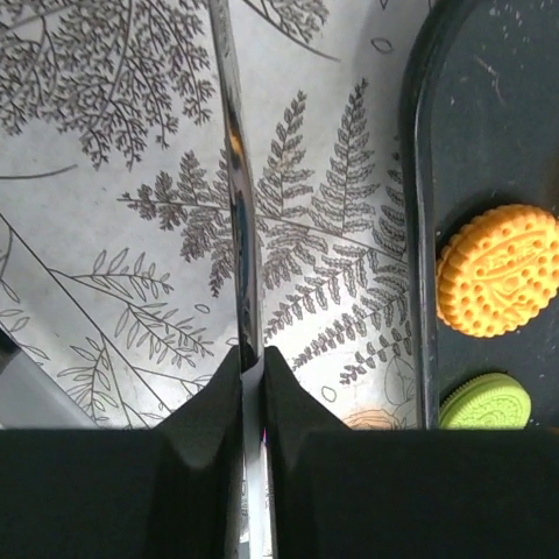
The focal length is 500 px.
**Pushing it toward the image centre, which direction does the round orange cookie go: right or left?**
left

**Scanning sideways across the image, starting from which edge, left or right, would the round orange cookie turn up sooner?**
right

**Is the part of the black tray at 543,78 lost if only the left half of the frame is kept?**
yes

